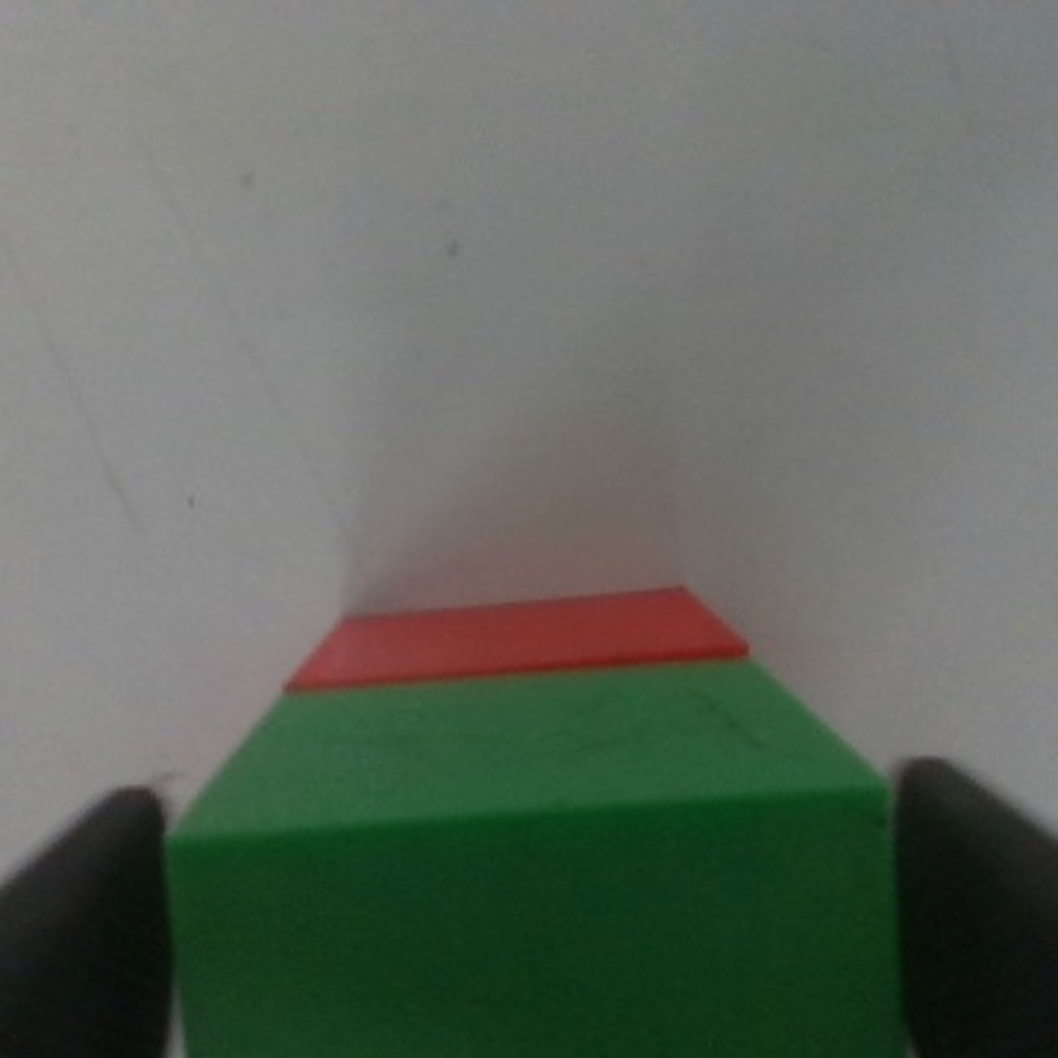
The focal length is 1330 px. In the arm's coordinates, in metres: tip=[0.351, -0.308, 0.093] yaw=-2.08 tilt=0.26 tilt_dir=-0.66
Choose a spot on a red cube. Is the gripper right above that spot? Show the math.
Red cube: pixel (515, 636)
Spot straight below the gripper: (533, 876)
Offset right in the picture ≈ 0.002 m
Offset up in the picture ≈ 0.011 m
Picture right, in the arm's axes = (cos(yaw), sin(yaw)) = (cos(-2.08), sin(-2.08)) = (-0.487, -0.873)
Picture up, in the arm's axes = (-sin(yaw), cos(yaw)) = (0.873, -0.487)
Move = offset right · picture right + offset up · picture up = 0.002 · (-0.487, -0.873) + 0.011 · (0.873, -0.487) = (0.009, -0.007) m
Target = tip + move = (0.351, -0.308) + (0.009, -0.007) = (0.360, -0.315) m
Length of the move = √(0.009² + (-0.007)²) = 0.011 m
Lined up (within 0.02 m)? 0.011 < 0.02, so yes
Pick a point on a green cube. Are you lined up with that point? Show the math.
Green cube: pixel (536, 865)
Spot straight below the gripper: (533, 876)
Offset right in the picture ≈ -0.001 m
Offset up in the picture ≈ 0.008 m
Picture right, in the arm's axes = (cos(yaw), sin(yaw)) = (cos(-2.08), sin(-2.08)) = (-0.487, -0.873)
Picture up, in the arm's axes = (-sin(yaw), cos(yaw)) = (0.873, -0.487)
Move = offset right · picture right + offset up · picture up = -0.001 · (-0.487, -0.873) + 0.008 · (0.873, -0.487) = (0.007, -0.003) m
Target = tip + move = (0.351, -0.308) + (0.007, -0.003) = (0.358, -0.311) m
Length of the move = √(0.007² + (-0.003)²) = 0.008 m
Lined up (within 0.02 m)? 0.008 < 0.02, so yes
